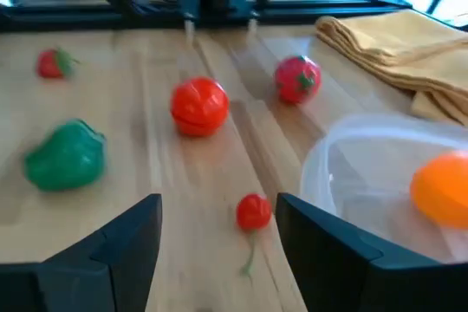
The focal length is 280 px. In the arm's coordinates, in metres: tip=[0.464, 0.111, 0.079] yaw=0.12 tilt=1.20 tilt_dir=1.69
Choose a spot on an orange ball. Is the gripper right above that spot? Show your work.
Orange ball: at (439, 180)
Going straight down, the gripper lands at: (212, 296)
Gap right in the picture ≈ 0.167 m
Gap up in the picture ≈ 0.072 m
Picture right, in the arm's axes = (cos(yaw), sin(yaw)) = (cos(0.12), sin(0.12)) = (0.993, 0.120)
Picture up, in the arm's axes = (-sin(yaw), cos(yaw)) = (-0.120, 0.993)
Move = gap right × picture right + gap up × picture up = 0.167 × (0.993, 0.120) + 0.072 × (-0.120, 0.993) = (0.157, 0.092) m
New position = tip + move = (0.464, 0.111) + (0.157, 0.092) = (0.621, 0.203) m
Distance to move = √(0.157² + 0.092²) = 0.182 m
Lined up (within 0.02 m)? 0.182 ≥ 0.02, so no
